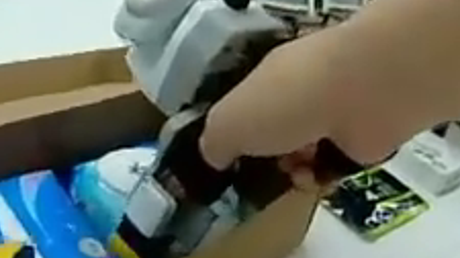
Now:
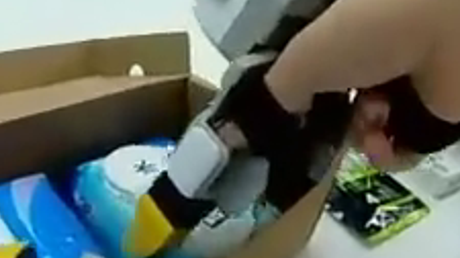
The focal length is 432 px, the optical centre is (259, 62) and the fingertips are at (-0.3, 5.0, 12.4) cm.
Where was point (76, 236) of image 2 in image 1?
[76, 224]
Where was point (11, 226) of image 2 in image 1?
[18, 215]
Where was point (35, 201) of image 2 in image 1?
[41, 194]
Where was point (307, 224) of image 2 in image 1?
[301, 220]
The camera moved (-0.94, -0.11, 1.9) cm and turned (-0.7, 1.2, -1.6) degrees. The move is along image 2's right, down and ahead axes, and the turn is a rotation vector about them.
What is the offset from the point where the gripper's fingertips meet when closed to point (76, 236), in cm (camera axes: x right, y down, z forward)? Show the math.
Match in image 1: (76, 224)
Lens distortion: too large to triangulate
Depth by eye ≈ 20.8 cm
Right of the camera ≈ -10.0 cm
Down from the camera ≈ 9.6 cm
From the fingertips = (right, down, depth) − fingertips = (-10.0, 9.6, 20.8) − (-0.3, 5.0, 12.4) = (-9.7, 4.6, 8.4) cm
Would the fingertips close on that exact spot? no
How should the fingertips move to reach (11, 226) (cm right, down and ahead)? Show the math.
Match in image 1: (18, 215)
Lens distortion: too large to triangulate
Depth by eye ≈ 19.7 cm
Right of the camera ≈ -13.7 cm
Down from the camera ≈ 9.0 cm
From the fingertips = (right, down, depth) − fingertips = (-13.7, 9.0, 19.7) − (-0.3, 5.0, 12.4) = (-13.4, 4.0, 7.3) cm
Would the fingertips close on that exact spot? no
